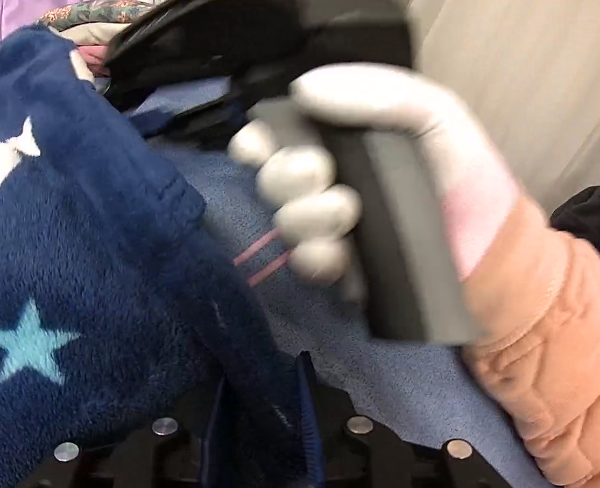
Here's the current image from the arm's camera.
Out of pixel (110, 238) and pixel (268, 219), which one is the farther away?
Pixel (268, 219).
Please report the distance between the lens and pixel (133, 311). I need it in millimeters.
92 mm.
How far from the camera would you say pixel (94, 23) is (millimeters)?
232 mm.
